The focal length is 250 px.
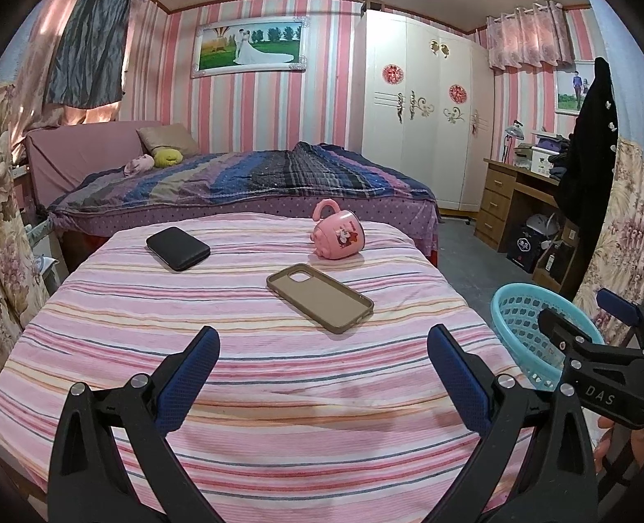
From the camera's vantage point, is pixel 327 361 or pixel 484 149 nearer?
pixel 327 361

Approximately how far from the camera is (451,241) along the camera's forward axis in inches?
75.63

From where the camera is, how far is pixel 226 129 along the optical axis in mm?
2472

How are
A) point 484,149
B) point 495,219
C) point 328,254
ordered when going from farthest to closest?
point 484,149 → point 495,219 → point 328,254

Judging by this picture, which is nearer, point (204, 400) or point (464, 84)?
point (204, 400)

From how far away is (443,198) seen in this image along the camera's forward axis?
2475 millimetres

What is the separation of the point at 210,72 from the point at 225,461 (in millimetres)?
3248

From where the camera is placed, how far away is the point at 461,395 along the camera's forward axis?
7.0cm

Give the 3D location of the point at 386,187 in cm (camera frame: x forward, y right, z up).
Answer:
(101.4, 27.0, 30.8)

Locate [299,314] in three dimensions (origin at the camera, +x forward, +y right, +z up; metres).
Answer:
(0.308, -0.027, -0.066)

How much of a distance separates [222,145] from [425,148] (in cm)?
221.2

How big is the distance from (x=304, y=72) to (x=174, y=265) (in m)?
2.84

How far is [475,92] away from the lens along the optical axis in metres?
1.94

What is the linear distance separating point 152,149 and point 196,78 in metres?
1.08

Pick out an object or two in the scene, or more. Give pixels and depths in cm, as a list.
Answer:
- tan phone case [320, 295]: 34.4 cm
- black pouch [177, 247]: 41.7 cm
- striped pink bedspread [256, 390]: 20.7 cm
- tipped pink mug [338, 236]: 41.0 cm

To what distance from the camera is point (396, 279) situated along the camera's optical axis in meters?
0.37

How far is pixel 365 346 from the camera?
266mm

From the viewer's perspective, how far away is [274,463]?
5.66 inches
